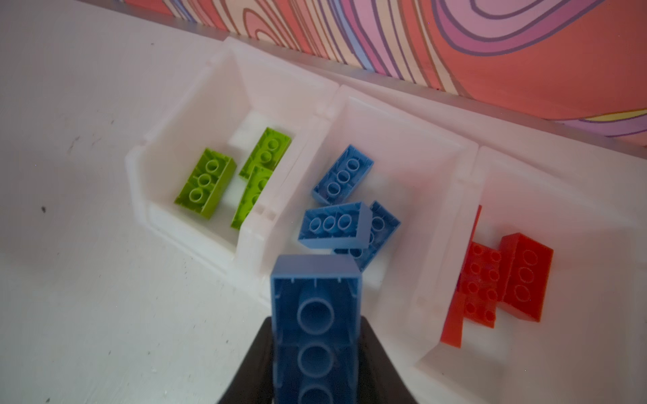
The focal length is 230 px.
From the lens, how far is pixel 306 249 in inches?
8.95

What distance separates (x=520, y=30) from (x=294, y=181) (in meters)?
0.287

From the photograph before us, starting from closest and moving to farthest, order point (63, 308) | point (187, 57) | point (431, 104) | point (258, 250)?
point (258, 250)
point (63, 308)
point (431, 104)
point (187, 57)

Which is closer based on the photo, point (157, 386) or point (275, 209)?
point (275, 209)

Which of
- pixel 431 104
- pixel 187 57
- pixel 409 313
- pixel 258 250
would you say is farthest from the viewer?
pixel 187 57

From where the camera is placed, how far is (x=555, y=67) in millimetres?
253

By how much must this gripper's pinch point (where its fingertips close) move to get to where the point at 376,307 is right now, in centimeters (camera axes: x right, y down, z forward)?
(5.9, 3.9, 10.7)

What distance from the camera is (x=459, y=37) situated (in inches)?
10.28

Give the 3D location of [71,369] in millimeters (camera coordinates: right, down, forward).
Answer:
(-216, 143, 203)

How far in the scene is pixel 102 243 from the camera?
9.37 inches

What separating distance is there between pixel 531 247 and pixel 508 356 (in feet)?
0.303

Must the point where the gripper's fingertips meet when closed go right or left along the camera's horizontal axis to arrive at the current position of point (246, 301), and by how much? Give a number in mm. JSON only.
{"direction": "left", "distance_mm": 61}

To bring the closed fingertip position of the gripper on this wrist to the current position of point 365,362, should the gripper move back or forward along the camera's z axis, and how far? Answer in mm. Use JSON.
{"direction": "back", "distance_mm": 24}

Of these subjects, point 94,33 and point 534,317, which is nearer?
point 534,317

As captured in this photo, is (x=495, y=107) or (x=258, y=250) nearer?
(x=258, y=250)

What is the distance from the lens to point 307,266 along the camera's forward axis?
0.086 meters

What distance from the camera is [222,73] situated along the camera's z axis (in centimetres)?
21.7

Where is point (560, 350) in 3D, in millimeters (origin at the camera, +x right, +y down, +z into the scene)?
(182, 103, 165)

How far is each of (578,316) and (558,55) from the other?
0.817 ft

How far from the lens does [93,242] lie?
239 millimetres

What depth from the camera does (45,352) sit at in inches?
8.17

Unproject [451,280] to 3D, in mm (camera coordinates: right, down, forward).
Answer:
(91, 48, 146)

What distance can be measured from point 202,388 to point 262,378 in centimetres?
18.9

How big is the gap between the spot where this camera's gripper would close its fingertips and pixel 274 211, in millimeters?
85

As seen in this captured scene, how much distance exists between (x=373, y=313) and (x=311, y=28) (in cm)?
33.9

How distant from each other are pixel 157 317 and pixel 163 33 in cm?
36.4

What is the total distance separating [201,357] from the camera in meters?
0.205
